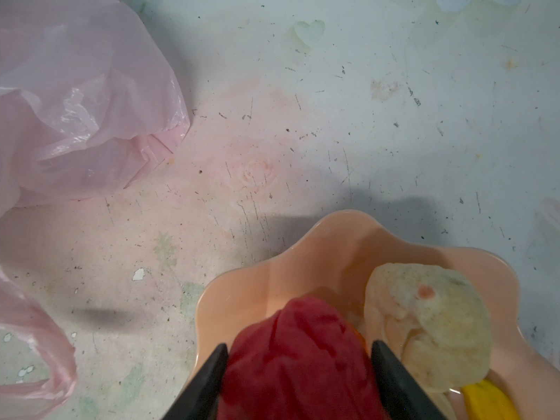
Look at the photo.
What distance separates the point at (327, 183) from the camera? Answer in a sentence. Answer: The camera is separated from the point at (327, 183) by 8.9 inches.
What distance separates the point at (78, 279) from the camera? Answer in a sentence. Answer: The camera is separated from the point at (78, 279) by 9.3 inches.
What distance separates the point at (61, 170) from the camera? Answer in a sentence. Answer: The camera is separated from the point at (61, 170) by 7.6 inches.
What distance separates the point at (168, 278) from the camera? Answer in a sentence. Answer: The camera is separated from the point at (168, 278) by 8.9 inches.
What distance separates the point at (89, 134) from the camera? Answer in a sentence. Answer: The camera is separated from the point at (89, 134) by 7.1 inches.
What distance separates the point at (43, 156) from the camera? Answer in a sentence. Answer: The camera is separated from the point at (43, 156) by 7.0 inches.
